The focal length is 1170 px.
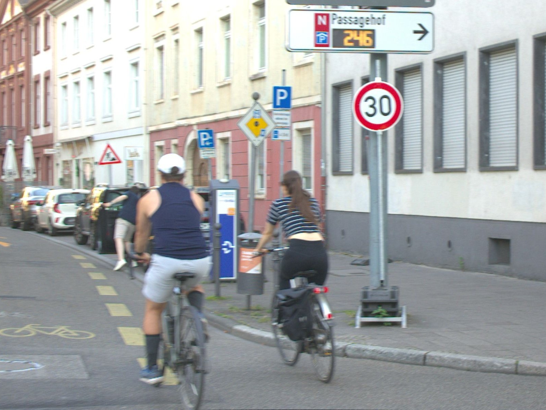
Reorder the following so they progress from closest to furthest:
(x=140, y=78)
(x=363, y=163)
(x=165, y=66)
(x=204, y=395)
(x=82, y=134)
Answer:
(x=204, y=395) → (x=363, y=163) → (x=165, y=66) → (x=140, y=78) → (x=82, y=134)

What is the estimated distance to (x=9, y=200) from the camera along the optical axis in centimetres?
4847

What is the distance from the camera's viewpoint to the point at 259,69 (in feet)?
106

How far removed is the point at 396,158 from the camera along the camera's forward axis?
78.9ft

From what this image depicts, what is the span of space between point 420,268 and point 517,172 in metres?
3.23

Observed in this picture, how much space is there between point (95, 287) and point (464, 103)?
7.38 meters

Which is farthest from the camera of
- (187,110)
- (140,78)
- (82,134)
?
(82,134)

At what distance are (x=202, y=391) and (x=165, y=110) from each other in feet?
119

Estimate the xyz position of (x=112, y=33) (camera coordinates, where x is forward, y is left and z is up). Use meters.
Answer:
(50.41, 6.93, 7.30)

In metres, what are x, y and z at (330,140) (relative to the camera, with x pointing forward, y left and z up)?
(27.47, -1.35, 1.51)

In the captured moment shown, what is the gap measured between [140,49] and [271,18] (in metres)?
15.0

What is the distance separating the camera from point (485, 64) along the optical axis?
64.9 feet

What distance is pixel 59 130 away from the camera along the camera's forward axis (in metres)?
59.9

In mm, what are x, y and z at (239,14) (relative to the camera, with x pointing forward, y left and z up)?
(34292, 991, 5539)

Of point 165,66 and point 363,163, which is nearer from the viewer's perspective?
point 363,163

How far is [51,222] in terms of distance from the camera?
39620mm

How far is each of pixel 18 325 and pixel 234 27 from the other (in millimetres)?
23149

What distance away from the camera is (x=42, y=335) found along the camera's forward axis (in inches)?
474

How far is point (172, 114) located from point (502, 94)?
24094 millimetres

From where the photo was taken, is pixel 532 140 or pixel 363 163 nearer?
pixel 532 140

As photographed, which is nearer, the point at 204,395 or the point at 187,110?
the point at 204,395

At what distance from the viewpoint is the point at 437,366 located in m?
11.0

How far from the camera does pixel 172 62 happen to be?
4287 centimetres
